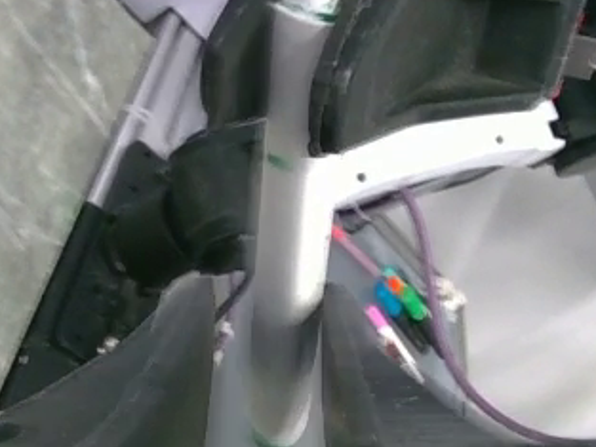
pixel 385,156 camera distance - 46.2 cm
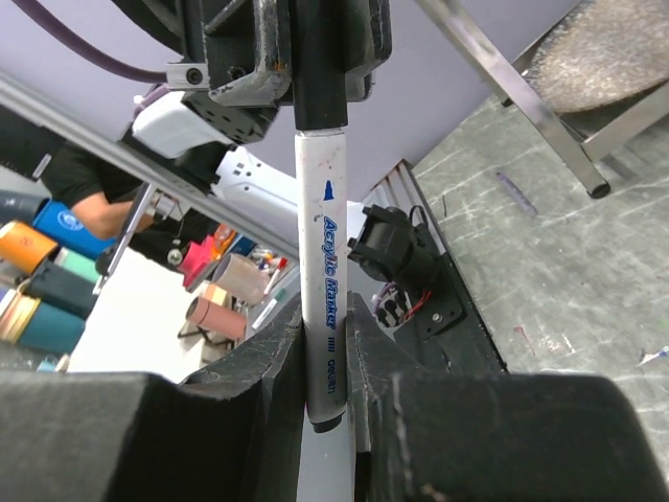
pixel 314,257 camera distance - 10.5 cm
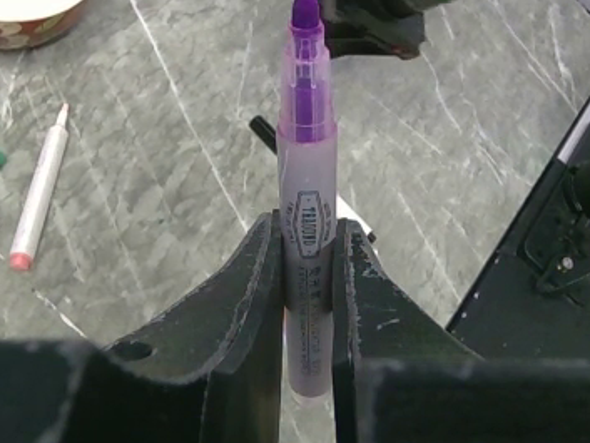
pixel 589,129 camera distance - 59.5 cm
